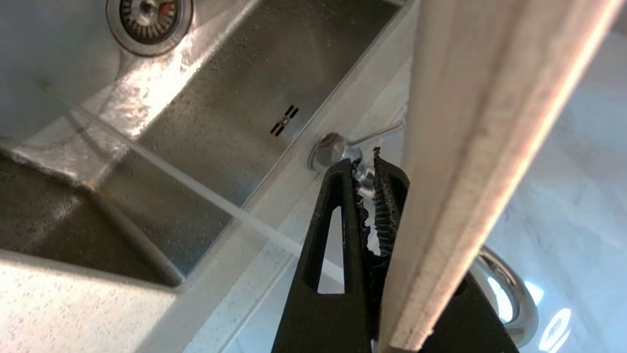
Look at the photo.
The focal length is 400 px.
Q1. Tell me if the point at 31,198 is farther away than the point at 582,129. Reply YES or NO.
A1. NO

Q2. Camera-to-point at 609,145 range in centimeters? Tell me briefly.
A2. The camera is separated from the point at 609,145 by 53.7cm.

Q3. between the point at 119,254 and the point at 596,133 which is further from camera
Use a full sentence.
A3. Between the point at 119,254 and the point at 596,133, the more distant from the lens is the point at 596,133.

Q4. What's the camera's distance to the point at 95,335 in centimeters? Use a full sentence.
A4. From the look of it, the point at 95,335 is 38.9cm from the camera.

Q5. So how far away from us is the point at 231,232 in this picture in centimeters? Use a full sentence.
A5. The distance between the lens and the point at 231,232 is 51.0cm.

